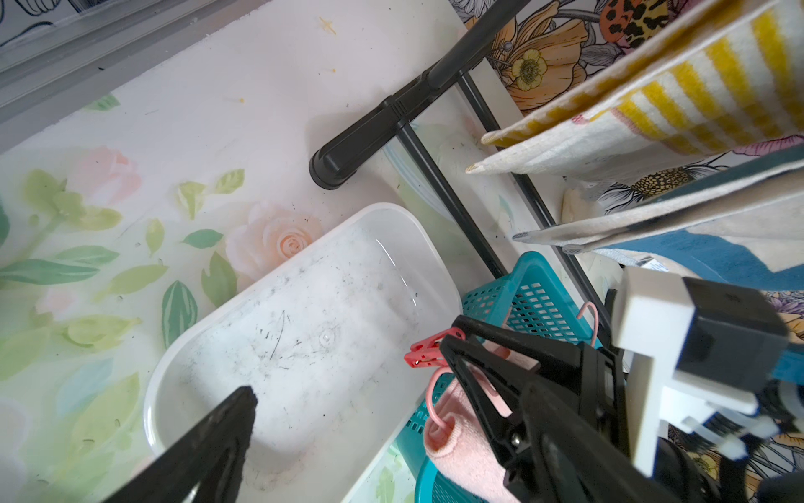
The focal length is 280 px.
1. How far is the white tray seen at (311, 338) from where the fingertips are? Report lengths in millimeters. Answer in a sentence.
Measured at the fingertips, my distance to the white tray seen at (311, 338) is 196 millimeters.
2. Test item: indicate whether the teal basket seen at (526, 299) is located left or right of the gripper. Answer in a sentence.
The teal basket seen at (526, 299) is positioned to the gripper's right.
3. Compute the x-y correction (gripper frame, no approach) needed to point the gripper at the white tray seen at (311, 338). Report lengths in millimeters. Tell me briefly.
Move 79 millimeters left and 110 millimeters down.
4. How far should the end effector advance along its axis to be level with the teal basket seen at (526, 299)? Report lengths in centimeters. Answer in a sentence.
To be level with the teal basket seen at (526, 299), the gripper must still advance 22.5 centimeters.
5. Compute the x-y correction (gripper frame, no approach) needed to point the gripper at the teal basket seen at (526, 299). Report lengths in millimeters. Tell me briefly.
Move the gripper 167 millimeters right and 131 millimeters down.
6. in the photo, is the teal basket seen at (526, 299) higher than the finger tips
Yes.
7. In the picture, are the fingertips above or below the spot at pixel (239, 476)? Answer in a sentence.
In the picture, the fingertips are above the spot at pixel (239, 476).
